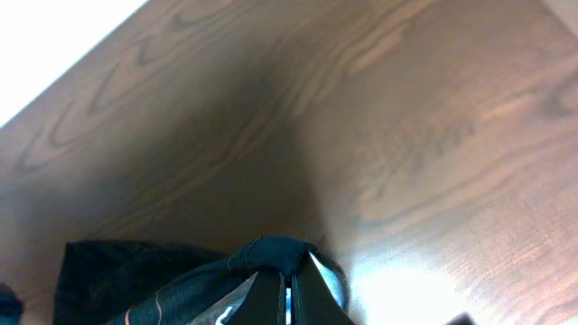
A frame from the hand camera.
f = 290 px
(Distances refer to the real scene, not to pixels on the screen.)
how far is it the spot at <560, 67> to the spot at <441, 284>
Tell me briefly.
0.349 metres or so.
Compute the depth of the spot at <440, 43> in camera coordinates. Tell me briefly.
Depth: 0.438 metres.
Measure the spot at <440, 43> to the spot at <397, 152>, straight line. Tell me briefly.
They're about 0.175 metres apart.
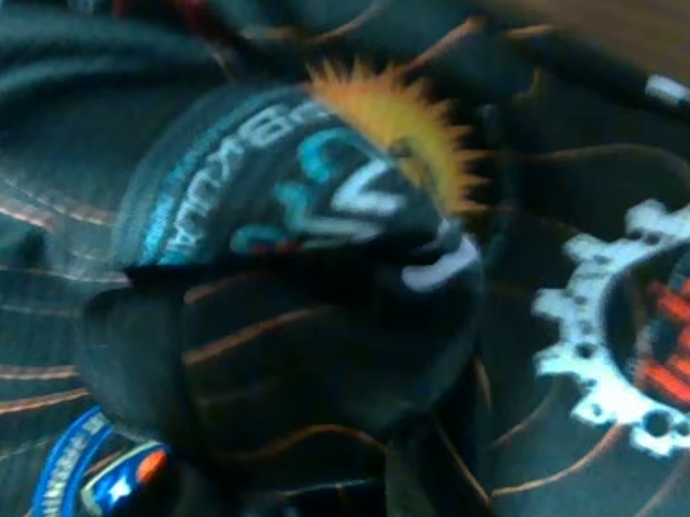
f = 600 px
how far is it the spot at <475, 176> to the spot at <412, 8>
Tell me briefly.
0.028 metres or so.
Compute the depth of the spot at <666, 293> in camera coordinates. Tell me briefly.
Depth: 0.103 metres.
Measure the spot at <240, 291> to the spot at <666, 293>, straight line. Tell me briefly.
They're about 0.070 metres apart.
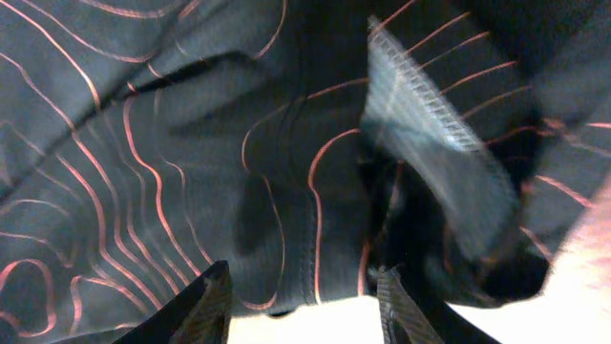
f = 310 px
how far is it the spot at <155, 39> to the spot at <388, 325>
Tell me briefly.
0.119 metres or so.
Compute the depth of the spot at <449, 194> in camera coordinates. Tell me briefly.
Depth: 0.086 metres.
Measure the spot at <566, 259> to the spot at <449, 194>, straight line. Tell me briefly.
They're about 0.045 metres apart.
